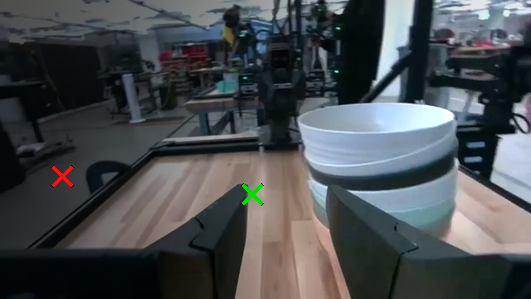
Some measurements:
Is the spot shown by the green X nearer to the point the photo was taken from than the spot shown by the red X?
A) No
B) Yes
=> B)
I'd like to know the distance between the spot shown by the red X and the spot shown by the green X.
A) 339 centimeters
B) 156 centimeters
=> A)
